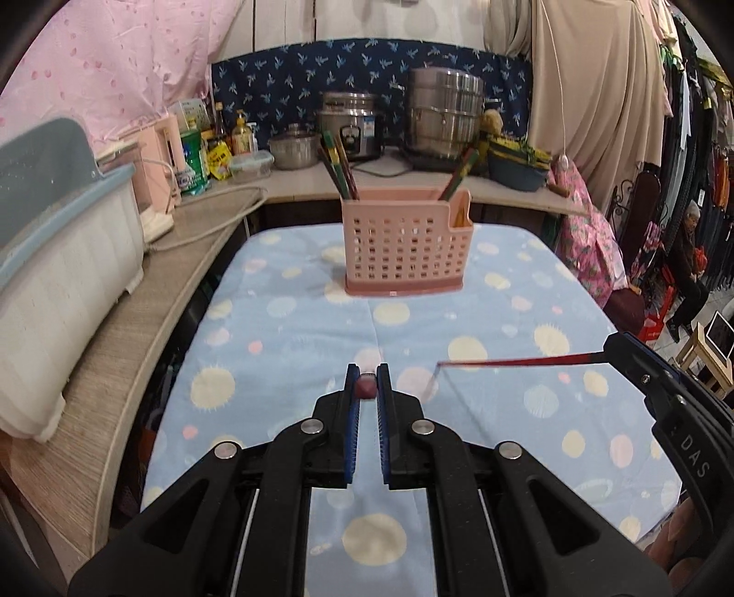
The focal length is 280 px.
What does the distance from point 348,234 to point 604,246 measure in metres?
1.084

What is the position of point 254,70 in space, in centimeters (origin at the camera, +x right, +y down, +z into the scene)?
(-48.9, -97.5, 84.7)

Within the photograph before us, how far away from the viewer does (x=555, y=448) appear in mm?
225

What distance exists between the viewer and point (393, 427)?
78 mm

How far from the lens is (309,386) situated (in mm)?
302

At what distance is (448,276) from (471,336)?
0.107 meters

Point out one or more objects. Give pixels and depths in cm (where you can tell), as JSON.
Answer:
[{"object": "blue planet-print tablecloth", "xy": [285, 349], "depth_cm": 34.0}, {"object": "dark red chopstick", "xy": [366, 388]}, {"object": "pink utensil basket", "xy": [406, 244], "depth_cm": 37.2}]

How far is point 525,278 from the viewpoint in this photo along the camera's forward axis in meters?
0.459

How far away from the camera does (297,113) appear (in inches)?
40.45

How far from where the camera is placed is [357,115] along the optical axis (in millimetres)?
812

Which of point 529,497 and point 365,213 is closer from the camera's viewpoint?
point 529,497

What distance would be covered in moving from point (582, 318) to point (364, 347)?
368mm

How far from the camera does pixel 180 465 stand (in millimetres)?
209

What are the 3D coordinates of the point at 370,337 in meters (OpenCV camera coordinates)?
(0.004, 0.050, 0.358)

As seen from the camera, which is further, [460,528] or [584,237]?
[584,237]

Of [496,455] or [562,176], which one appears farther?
[562,176]

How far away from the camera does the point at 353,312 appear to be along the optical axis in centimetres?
39.5

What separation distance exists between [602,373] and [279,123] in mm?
1391
